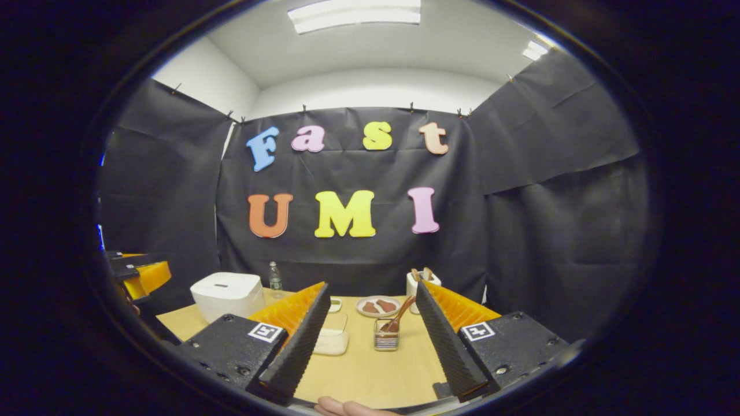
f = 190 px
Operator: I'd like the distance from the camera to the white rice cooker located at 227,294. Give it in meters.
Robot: 0.373 m
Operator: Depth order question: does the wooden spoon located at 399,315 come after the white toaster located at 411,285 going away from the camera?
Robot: no
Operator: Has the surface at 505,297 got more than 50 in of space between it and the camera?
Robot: no
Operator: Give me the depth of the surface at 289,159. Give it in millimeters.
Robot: 1088 mm
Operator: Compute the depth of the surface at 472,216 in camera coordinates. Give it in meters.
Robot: 1.048 m
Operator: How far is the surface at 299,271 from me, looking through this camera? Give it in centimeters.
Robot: 98.0 cm
